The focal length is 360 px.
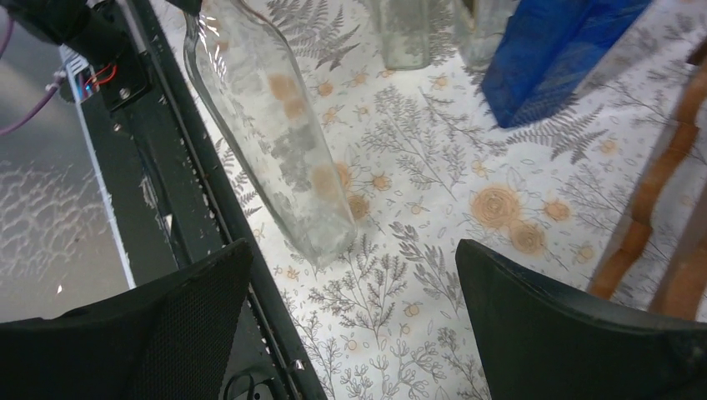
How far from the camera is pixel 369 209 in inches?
15.10

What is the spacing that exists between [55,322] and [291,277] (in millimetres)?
321

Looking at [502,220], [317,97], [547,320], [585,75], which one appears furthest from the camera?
[317,97]

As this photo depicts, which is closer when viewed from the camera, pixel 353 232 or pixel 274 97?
pixel 274 97

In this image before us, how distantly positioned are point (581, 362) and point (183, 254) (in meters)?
0.43

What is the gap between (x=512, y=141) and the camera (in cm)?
36.8

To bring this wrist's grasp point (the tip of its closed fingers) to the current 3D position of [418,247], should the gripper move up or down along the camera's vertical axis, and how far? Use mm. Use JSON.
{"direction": "down", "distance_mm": 25}

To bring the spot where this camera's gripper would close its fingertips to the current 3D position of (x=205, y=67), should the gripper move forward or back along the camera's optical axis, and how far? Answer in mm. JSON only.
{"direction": "forward", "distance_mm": 51}

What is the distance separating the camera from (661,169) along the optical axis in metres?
0.31

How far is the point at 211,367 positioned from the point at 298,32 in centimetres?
45.1

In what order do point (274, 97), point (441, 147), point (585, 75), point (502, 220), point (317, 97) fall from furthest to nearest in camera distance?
point (317, 97) > point (441, 147) > point (502, 220) > point (585, 75) > point (274, 97)

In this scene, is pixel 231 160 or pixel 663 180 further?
pixel 231 160

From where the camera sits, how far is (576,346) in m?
0.07

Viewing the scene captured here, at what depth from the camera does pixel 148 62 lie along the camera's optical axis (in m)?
0.51

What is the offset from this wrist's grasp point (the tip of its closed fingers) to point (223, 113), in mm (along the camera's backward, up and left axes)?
(-72, 74, 81)

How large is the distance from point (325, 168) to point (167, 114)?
0.32 metres

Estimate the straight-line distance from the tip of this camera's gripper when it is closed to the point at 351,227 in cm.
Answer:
19.6

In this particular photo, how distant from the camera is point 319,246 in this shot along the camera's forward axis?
1.075 ft

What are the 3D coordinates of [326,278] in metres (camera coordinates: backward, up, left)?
(-0.375, -0.077, 0.032)

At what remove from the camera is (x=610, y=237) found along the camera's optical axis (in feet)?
1.07

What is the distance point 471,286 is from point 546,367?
0.05 metres

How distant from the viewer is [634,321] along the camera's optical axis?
0.216 feet

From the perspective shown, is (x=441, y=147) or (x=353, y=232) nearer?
(x=353, y=232)

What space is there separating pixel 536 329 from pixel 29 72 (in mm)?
769

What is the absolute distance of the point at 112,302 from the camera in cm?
8.2

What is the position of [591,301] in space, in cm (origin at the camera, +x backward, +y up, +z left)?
(-8.4, -2.3, -5.5)

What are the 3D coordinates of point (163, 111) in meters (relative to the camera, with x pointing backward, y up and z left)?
(-0.481, 0.125, 0.260)
